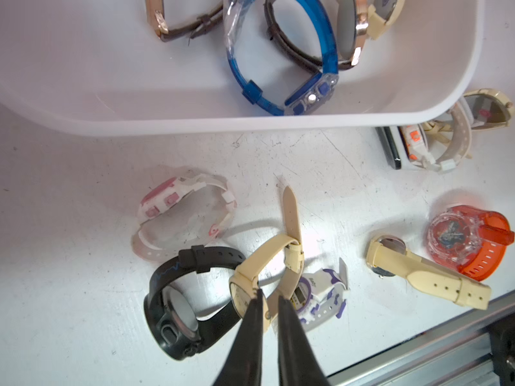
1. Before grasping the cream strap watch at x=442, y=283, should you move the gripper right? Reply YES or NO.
YES
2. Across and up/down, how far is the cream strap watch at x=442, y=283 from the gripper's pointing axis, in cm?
right by 11.7 centimeters, down by 3.0 centimeters
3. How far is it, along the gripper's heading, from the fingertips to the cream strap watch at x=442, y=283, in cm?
4.0 centimeters
